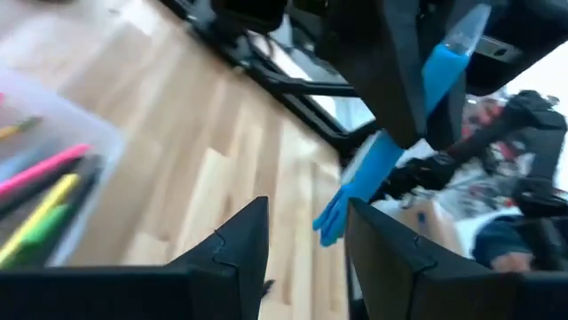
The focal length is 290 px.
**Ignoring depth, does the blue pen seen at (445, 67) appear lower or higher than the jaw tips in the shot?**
In the shot, the blue pen seen at (445, 67) appears higher than the jaw tips.

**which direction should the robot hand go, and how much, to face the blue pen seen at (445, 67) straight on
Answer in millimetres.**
To point right at the blue pen seen at (445, 67), I need to shift 51 mm to the right and 52 mm up.

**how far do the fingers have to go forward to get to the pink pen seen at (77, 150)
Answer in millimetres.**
The approach-axis offset between the TCP and the pink pen seen at (77, 150) is 148 mm.

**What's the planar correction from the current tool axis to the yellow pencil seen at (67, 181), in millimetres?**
To line the gripper up with the yellow pencil seen at (67, 181) in its own frame, it should move 195 mm to the left and 42 mm down.

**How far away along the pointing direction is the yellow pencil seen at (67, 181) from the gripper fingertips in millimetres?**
Counting only the direction the gripper points, the yellow pencil seen at (67, 181) is ahead of the jaw tips by 123 mm.

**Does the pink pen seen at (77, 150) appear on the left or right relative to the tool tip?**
Horizontally, the pink pen seen at (77, 150) is offset from the gripper to the left.

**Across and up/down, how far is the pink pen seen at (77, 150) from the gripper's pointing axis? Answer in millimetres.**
The alignment correction needed for the pink pen seen at (77, 150) in the gripper's own frame is 199 mm to the left and 22 mm down.

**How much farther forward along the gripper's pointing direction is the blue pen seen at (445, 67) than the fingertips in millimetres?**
The blue pen seen at (445, 67) lies ahead of the gripper tips, along the gripper axis, by 20 mm.

